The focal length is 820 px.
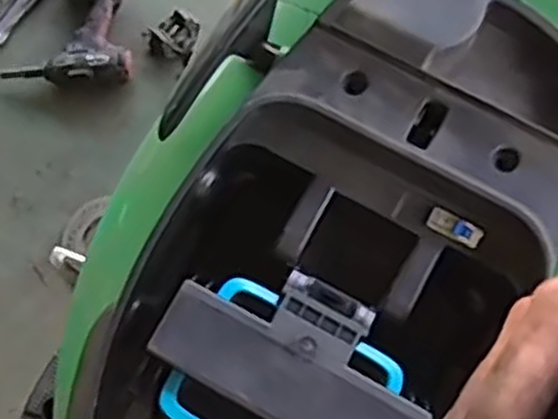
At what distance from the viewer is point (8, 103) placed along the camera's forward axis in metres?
1.495

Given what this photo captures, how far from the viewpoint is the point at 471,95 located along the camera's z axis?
2.270 ft

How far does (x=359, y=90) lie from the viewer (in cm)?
71.2

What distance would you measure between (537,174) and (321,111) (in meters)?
0.184

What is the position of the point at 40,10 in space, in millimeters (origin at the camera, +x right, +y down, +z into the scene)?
(-453, -377, 1537)

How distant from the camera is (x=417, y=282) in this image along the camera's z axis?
2.363ft

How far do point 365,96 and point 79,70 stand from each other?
89.9 cm

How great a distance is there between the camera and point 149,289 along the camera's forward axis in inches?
28.68

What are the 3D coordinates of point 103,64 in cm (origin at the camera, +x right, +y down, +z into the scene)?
(-31.7, -26.3, 147.4)

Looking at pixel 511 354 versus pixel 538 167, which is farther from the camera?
pixel 538 167

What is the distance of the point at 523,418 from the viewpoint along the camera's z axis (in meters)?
0.261

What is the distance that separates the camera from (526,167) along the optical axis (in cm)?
70.1

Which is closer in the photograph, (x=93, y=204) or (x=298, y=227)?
(x=298, y=227)

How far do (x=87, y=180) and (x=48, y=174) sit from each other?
71 mm

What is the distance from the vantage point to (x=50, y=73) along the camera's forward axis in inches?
58.53

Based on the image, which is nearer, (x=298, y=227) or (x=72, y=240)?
(x=298, y=227)

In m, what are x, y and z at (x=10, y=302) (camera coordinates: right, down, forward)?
(-0.471, 0.164, 1.415)

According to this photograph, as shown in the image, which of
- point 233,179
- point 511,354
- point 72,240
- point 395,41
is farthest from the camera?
point 72,240

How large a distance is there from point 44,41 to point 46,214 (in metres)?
0.329

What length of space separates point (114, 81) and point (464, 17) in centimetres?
92.4

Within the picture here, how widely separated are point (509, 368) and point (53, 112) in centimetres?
135.3

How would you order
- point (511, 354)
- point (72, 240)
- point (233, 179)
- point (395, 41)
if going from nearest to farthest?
point (511, 354) < point (395, 41) < point (233, 179) < point (72, 240)

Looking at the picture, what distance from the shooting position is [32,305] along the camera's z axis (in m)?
1.411
